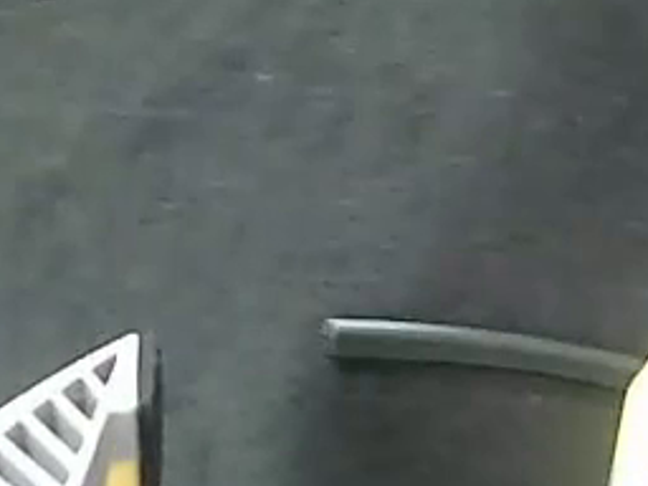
(1) Which is further off, the spot at column 115, row 84 or the spot at column 583, row 434?
Solution: spot at column 115, row 84
(2) What is the distance between the camera and the spot at column 499, row 221 (m)? Leave out the unit.
Solution: 0.172
(3) Has the spot at column 403, row 1 got more than 0.09m of space between it and the camera? True or false?
Solution: true
(4) How far does the camera sit from the spot at column 403, row 226 (m)? Leave out the unit.
Solution: 0.175
(5) how far apart the spot at column 216, row 441 and the spot at column 115, row 84
(in m) Leave out the unit.
Solution: 0.063
(6) Depth of the spot at column 216, row 441 from the viewer (m)? Leave out the unit.
Solution: 0.174
(7) Find out if the spot at column 305, row 115 is farther than 0.31m from the camera
True or false?
Solution: false
